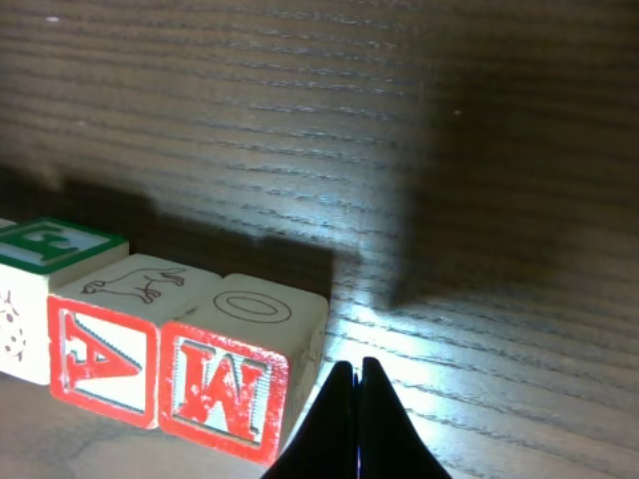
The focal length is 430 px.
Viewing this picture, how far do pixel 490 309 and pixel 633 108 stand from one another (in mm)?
53

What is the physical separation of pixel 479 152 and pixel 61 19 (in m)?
0.11

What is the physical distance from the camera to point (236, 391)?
0.306 ft

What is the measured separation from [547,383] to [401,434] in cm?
6.2

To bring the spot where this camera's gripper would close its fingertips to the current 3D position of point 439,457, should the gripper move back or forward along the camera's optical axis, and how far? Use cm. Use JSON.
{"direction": "forward", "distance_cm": 2.4}

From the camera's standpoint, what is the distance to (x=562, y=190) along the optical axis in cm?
9.1

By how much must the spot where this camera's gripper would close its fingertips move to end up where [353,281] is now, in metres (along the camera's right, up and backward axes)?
(0.003, 0.024, -0.017)

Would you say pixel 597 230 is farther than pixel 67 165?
No

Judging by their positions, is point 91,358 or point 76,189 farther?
point 76,189

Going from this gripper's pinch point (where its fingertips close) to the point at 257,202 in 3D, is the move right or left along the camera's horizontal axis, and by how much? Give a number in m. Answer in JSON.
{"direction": "left", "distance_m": 0.022}

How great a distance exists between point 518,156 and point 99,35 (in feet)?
0.35

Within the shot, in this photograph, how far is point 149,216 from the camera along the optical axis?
0.407 feet

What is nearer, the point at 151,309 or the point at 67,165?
the point at 151,309

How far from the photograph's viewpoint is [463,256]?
0.333 feet

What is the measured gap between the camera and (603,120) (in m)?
0.09

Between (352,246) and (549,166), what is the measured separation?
4.9 centimetres

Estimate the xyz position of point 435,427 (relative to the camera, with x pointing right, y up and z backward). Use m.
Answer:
(0.032, -0.052, -0.116)

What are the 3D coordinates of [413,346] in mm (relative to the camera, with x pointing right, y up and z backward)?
(25, -28, -112)

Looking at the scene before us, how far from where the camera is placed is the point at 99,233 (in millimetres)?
127

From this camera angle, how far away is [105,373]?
0.10 m

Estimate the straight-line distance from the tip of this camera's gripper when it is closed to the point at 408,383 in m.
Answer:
0.03

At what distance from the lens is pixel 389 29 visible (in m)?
0.09

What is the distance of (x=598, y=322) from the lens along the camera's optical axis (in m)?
0.10

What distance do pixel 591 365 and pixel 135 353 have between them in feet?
0.35

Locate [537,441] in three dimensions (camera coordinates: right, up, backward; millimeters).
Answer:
(57, -53, -109)
